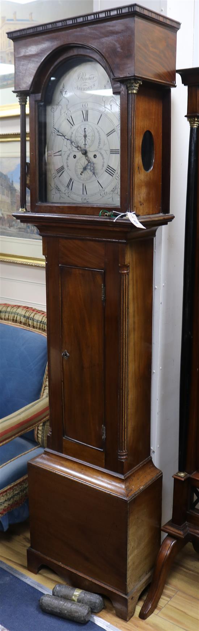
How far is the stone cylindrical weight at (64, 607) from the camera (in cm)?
208.2
